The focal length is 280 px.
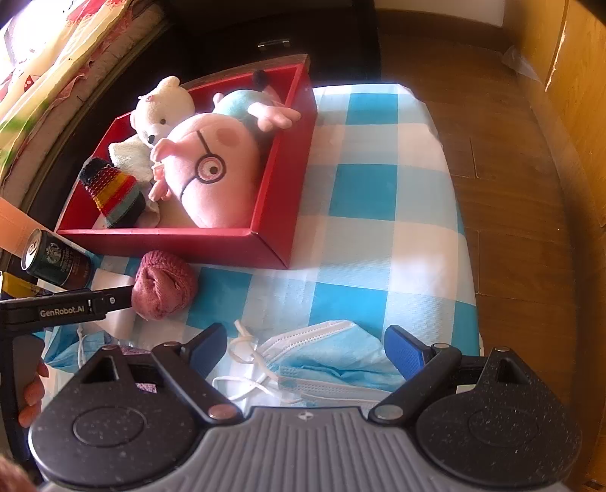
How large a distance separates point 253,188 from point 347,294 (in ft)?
0.339

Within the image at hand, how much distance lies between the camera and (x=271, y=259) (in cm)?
20.8

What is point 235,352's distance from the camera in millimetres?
215

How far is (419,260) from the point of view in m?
0.204

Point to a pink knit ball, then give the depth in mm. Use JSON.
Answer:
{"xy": [163, 284], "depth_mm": 206}

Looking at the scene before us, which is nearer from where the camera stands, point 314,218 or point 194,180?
point 194,180

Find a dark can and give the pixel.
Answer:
(52, 261)

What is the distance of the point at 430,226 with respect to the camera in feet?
0.688

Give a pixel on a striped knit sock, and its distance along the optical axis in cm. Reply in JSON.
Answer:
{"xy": [113, 193], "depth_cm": 23.2}

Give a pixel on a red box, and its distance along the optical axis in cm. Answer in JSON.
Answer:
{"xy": [280, 212], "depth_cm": 20.0}

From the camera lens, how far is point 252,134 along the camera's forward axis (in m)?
0.196

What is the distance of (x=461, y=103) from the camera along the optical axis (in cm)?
57.4

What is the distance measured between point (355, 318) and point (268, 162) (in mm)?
126

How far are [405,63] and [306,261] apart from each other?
0.819 meters

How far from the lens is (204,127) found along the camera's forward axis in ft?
0.563

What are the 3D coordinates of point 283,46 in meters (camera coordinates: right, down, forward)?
(-0.057, -0.574, 0.586)

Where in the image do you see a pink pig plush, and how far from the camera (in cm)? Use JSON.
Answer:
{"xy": [212, 166], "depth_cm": 17.3}

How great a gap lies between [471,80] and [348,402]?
2.962ft

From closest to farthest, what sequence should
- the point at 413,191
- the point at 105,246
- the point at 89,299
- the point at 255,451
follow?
the point at 255,451 → the point at 89,299 → the point at 413,191 → the point at 105,246

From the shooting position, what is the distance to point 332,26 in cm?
50.2

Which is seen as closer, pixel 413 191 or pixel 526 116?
pixel 413 191

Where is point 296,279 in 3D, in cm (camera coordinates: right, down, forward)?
(-0.7, 1.3, 22.4)

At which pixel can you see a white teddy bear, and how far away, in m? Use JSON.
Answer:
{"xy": [158, 110], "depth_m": 0.237}
